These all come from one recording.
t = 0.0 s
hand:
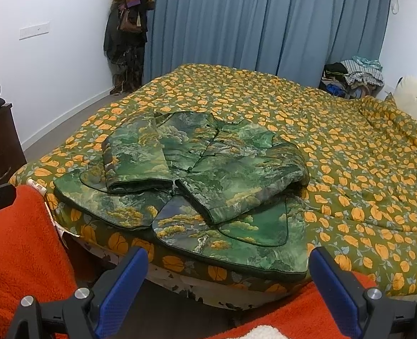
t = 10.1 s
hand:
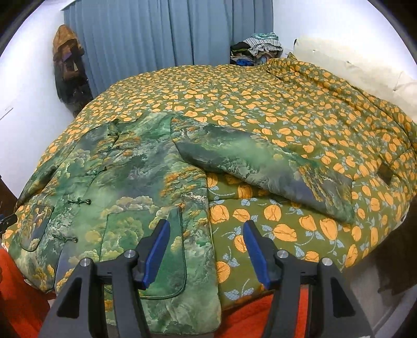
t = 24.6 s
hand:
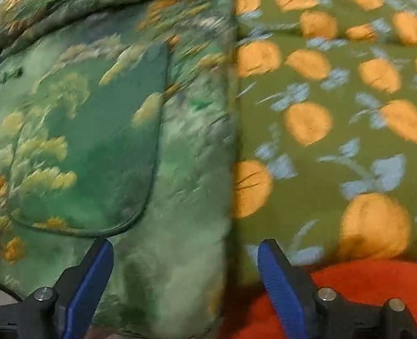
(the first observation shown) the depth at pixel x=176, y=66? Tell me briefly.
Depth: 258.9 centimeters.
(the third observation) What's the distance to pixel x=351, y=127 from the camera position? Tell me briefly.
13.3 centimeters from the camera.
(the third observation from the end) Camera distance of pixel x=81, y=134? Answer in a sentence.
The depth is 70.0 centimeters.
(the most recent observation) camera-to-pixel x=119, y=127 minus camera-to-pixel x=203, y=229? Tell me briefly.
3.1 centimeters more distance.
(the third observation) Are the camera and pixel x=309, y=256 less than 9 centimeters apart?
no
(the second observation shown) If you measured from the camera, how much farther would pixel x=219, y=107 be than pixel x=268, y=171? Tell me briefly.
31.6 centimeters behind.
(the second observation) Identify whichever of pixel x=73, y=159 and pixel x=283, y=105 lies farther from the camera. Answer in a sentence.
I think pixel x=283, y=105.
